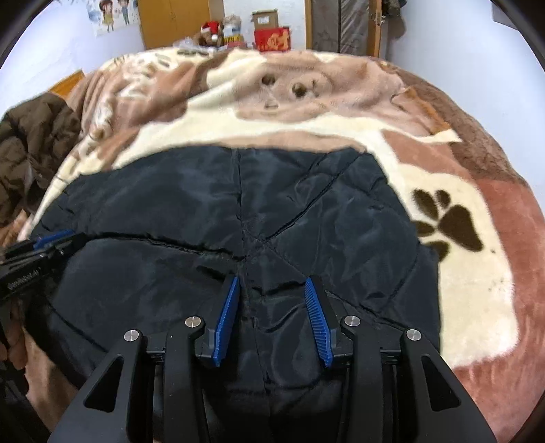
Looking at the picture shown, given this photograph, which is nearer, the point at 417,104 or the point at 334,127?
the point at 334,127

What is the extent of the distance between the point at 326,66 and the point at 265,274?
0.499 meters

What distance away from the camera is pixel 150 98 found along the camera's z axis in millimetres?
436

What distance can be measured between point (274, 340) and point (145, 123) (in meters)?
0.611

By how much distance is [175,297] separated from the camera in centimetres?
10.1

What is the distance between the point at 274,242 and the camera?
12.9 cm

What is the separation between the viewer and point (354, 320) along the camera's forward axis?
0.235ft

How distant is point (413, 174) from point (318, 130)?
0.179 metres

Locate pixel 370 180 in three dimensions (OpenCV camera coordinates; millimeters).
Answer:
(82, -35, 161)

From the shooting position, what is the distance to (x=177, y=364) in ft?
0.163

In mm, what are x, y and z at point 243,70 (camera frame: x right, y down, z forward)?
(-72, -374, 423)

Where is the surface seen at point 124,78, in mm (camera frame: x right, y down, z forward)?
(-448, -441, 409)

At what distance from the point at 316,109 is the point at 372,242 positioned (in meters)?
0.355

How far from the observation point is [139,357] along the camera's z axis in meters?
0.050

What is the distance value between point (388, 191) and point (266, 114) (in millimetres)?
338

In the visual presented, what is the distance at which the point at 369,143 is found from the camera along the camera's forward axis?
1.006 feet

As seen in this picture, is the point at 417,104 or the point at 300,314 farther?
the point at 417,104

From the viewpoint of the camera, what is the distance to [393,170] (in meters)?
0.260

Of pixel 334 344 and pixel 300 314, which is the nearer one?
pixel 334 344

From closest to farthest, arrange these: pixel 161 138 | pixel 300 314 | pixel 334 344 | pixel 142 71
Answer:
pixel 334 344 < pixel 300 314 < pixel 161 138 < pixel 142 71

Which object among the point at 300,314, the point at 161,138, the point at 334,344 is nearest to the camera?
the point at 334,344

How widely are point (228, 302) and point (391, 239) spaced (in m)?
0.113

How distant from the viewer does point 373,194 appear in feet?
0.505
